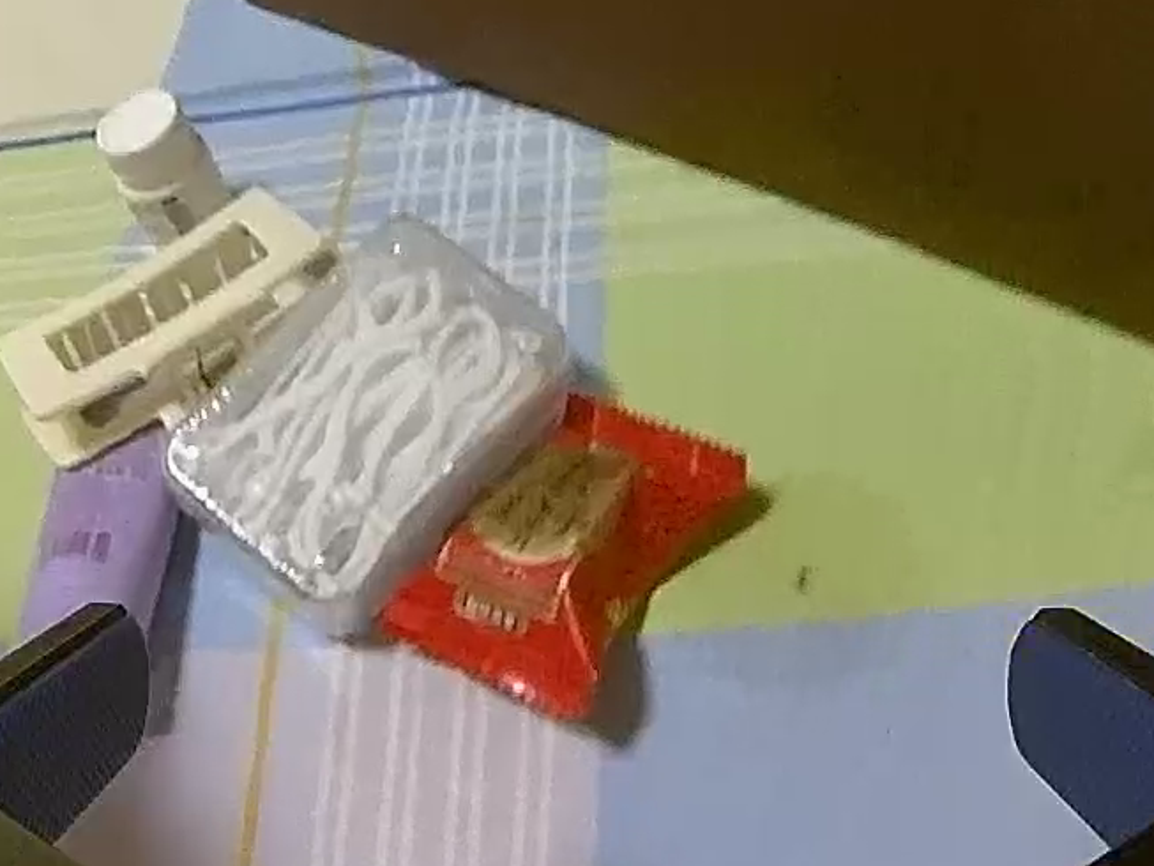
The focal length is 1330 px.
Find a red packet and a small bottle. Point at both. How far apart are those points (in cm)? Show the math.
Red packet: at (529, 591), depth ≈ 25.7 cm
Small bottle: at (165, 168), depth ≈ 33.6 cm
Difference in the image plane ≈ 13.5 cm
Depth difference = 33.6 - 25.7 = 7.9 cm
Straight-line distance = √(difference in the image plane² + depth difference²) = √(13.5² + 7.9²) = 15.6 cm
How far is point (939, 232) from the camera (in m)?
0.310
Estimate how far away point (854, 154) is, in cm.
30.4
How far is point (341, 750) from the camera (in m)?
0.270
